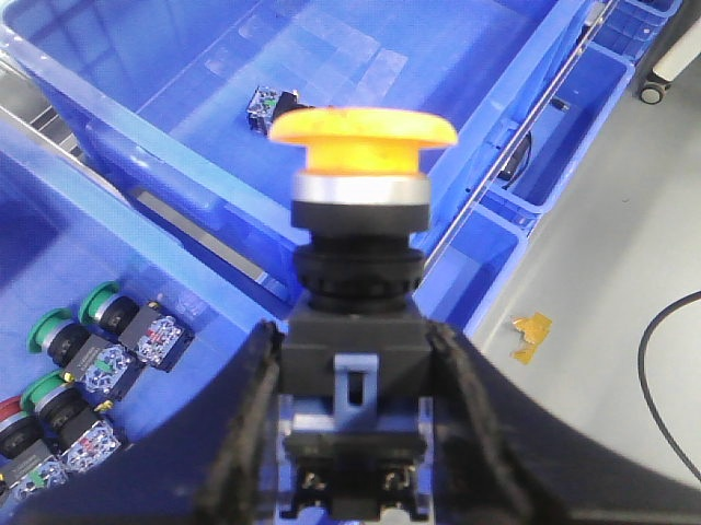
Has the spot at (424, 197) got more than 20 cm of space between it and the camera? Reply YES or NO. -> NO.
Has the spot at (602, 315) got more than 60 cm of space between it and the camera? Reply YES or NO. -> YES.
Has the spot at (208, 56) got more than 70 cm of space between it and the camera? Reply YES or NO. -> NO.
